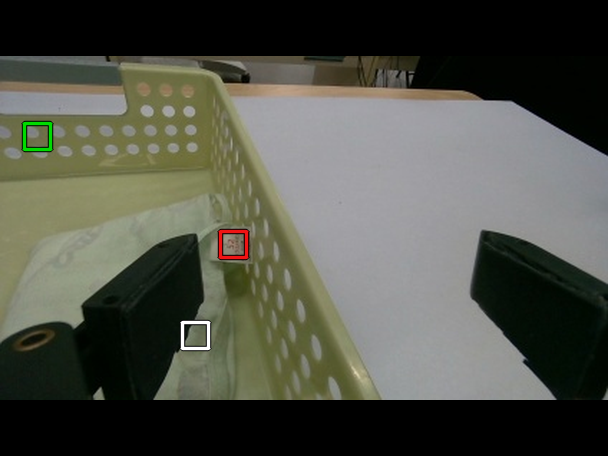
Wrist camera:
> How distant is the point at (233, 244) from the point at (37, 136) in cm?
They're about 17.0 cm apart.
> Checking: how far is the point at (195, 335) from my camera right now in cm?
Somewhere near 15.4 cm.
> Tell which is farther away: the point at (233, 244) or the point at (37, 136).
The more distant is the point at (37, 136).
